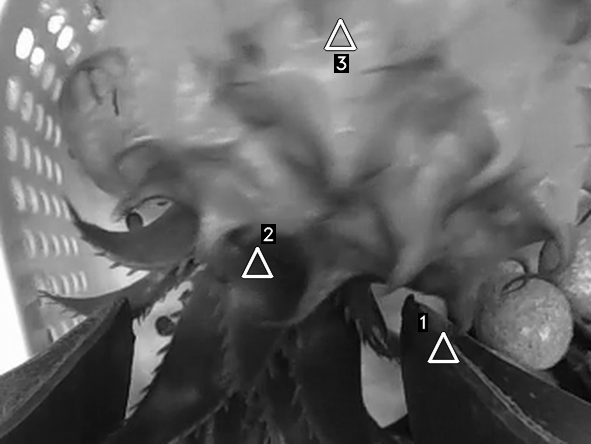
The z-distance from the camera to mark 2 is nine centimetres.
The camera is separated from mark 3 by eight centimetres.
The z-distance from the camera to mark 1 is eleven centimetres.
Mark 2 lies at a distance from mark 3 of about three centimetres.
